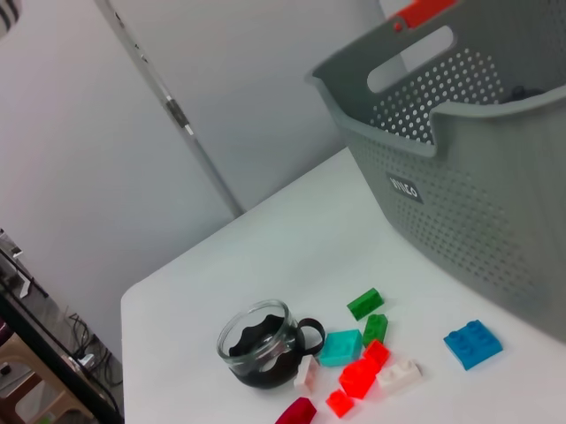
Looking from the camera, how much further away is the spot at [200, 409] than the spot at [529, 264]?
=> 17 cm
I need to know if the bin at pixel [478, 185] is closer than 65 cm to the camera. Reply YES or NO.
=> YES
Estimate depth: the blue block at pixel [474, 343].
=> 40 cm
